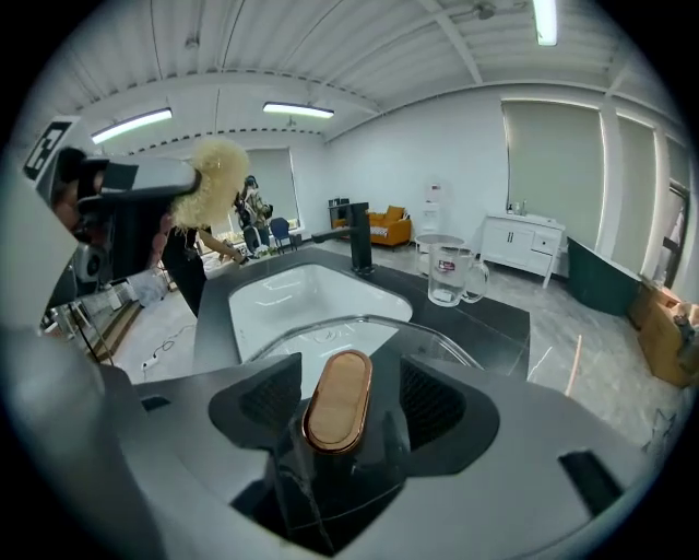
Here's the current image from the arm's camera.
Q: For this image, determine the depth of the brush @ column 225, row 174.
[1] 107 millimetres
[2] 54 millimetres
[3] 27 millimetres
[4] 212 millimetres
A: [1]
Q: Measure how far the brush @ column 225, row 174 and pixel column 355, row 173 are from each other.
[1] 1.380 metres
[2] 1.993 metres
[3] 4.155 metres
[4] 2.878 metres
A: [3]
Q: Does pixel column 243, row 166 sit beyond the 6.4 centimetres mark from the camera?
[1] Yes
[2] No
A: [1]
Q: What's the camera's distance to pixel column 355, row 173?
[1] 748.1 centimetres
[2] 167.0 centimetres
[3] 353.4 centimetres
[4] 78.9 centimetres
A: [3]
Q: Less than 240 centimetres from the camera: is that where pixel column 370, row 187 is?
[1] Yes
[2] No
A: [2]
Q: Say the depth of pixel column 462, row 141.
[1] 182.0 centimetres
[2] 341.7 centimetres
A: [1]
